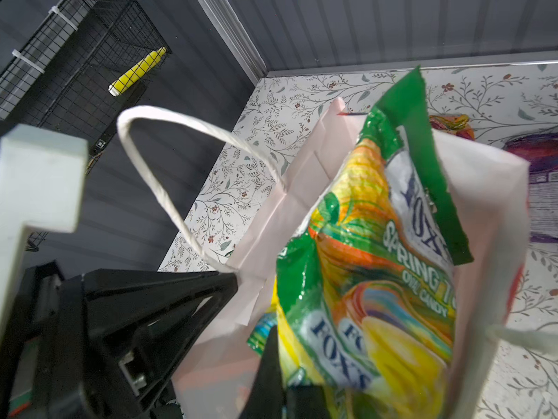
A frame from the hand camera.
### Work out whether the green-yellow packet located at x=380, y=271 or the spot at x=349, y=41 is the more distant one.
the spot at x=349, y=41

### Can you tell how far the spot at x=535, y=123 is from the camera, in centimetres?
32.7 centimetres

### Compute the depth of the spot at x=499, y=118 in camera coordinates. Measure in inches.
13.8 inches

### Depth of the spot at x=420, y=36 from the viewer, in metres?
0.445 metres

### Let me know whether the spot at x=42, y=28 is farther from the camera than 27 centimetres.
yep

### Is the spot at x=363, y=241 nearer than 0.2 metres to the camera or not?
yep

